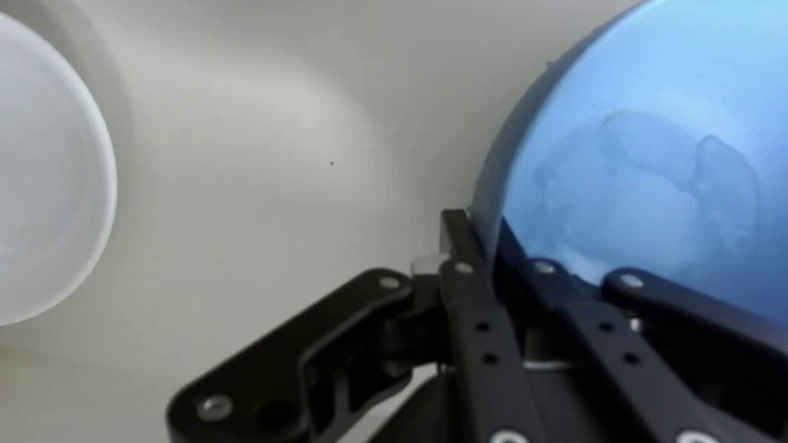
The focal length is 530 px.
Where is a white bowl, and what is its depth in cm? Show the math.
Location: (8, 162)
Opposite edges: (16, 20), (16, 322)
Size in the image = 322 − 20 = 302 px
Real size ≈ 13.1 cm
Depth = focal length × real size ÷ size in the image = 530 × 13.1 ÷ 302 = 23.0 cm
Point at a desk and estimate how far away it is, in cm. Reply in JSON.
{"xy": [282, 141], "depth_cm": 24.0}
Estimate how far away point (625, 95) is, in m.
0.19
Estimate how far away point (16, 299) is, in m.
0.24
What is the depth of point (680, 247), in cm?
20.0
